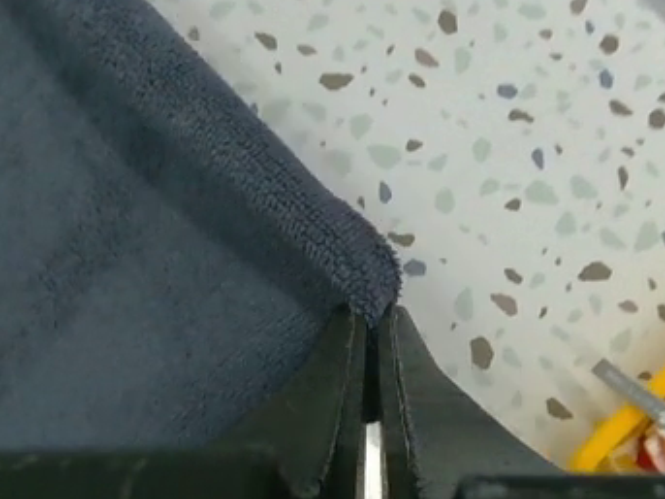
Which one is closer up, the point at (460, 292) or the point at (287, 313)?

the point at (287, 313)

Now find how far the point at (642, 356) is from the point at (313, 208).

42.7 cm

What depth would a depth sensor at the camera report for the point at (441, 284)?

51.1 cm

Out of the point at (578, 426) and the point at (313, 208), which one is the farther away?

the point at (578, 426)

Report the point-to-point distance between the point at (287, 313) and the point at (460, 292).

36.0 cm

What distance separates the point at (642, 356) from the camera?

50.8 cm

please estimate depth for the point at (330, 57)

55.6 cm

